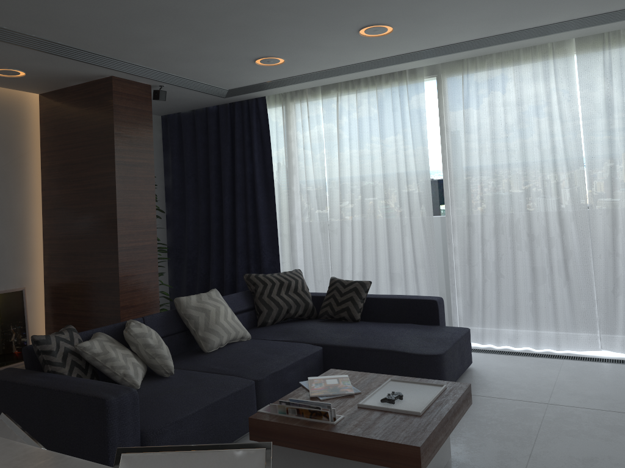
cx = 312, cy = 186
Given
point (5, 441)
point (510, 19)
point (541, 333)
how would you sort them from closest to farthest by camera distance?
point (5, 441) → point (510, 19) → point (541, 333)

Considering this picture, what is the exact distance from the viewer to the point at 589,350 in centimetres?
432

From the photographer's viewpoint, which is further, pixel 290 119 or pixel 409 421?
pixel 290 119

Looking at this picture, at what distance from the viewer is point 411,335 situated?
3933 millimetres

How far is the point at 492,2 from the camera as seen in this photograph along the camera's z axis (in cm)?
350

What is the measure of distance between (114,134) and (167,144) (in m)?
1.92

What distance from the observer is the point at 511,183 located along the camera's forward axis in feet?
15.2

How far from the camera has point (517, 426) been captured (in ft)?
9.85

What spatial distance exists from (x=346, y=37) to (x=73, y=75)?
2.42 metres

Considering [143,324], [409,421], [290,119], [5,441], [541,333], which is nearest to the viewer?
[5,441]

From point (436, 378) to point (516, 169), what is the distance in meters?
2.06

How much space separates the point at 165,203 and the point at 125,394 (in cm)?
439

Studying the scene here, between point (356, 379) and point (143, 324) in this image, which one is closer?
point (356, 379)

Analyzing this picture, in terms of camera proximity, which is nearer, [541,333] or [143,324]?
[143,324]

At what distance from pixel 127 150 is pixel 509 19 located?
3.33 metres

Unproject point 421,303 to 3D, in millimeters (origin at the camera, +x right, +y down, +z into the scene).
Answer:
(888, 962, 4395)

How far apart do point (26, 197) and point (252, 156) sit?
90.1 inches

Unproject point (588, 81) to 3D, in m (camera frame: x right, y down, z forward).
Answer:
(2.23, -0.84, 4.36)

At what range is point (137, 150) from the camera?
4928 millimetres

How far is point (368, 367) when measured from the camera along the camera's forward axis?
3.71m

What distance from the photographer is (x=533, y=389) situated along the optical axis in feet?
11.7

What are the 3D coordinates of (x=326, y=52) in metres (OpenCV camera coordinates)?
(0.12, -1.09, 4.40)

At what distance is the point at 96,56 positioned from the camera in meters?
4.16
